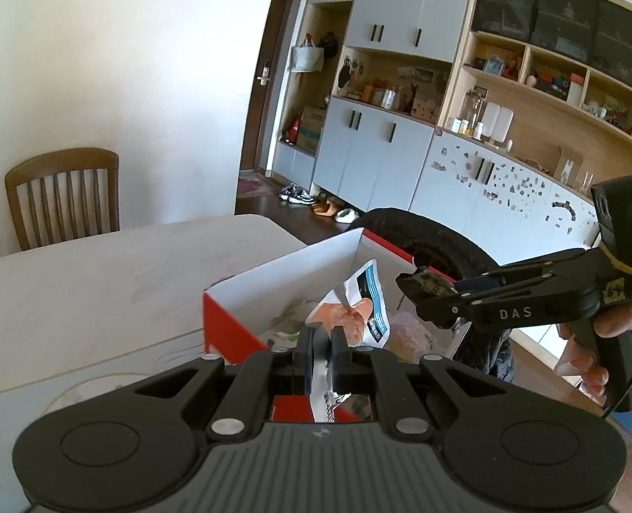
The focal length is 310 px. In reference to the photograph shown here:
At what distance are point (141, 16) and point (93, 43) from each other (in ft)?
0.59

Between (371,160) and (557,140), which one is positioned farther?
(371,160)

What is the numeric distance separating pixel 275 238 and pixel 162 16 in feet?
2.88

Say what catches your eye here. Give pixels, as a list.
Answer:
- silver pouch (357, 311)

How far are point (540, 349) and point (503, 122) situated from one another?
1478mm

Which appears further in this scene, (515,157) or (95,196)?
(515,157)

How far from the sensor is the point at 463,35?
1447 mm

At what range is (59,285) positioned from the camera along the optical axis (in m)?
0.36

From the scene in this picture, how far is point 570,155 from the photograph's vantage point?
1.35m

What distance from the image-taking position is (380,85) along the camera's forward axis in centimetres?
226.5

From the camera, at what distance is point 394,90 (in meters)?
2.15

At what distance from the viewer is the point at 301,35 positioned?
7.848 ft

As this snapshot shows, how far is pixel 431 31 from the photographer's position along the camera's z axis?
5.165 ft

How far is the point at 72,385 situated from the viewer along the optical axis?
0.817ft

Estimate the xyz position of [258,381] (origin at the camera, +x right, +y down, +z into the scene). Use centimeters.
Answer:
(-1.5, 3.2, 7.6)

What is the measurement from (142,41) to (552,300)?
117.3 cm

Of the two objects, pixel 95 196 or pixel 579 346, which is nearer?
pixel 579 346

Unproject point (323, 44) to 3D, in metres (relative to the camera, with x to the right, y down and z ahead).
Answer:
(0.065, -2.004, 2.495)
